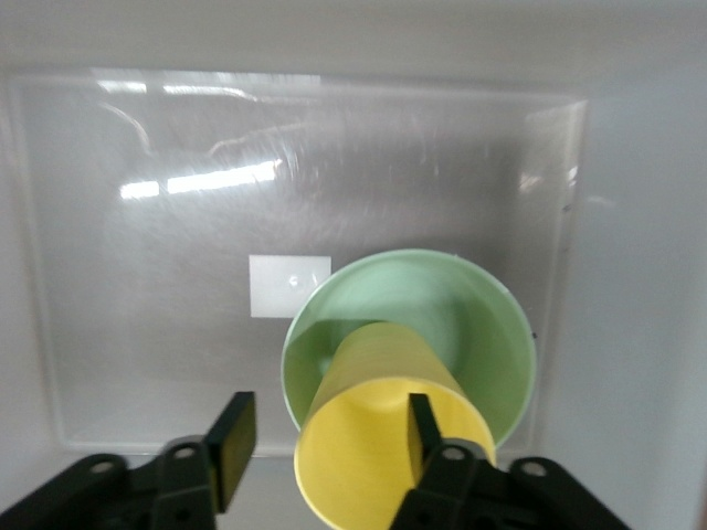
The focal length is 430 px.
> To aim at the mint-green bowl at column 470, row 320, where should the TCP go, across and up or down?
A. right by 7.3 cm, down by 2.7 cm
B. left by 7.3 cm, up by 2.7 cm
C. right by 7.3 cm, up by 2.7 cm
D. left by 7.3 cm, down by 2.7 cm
C. right by 7.3 cm, up by 2.7 cm
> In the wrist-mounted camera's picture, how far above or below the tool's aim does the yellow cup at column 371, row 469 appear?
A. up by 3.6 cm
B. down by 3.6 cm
B. down by 3.6 cm
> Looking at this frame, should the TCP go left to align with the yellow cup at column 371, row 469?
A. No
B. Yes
A. No
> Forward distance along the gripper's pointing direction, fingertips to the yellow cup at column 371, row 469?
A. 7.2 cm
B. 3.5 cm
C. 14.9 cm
B. 3.5 cm
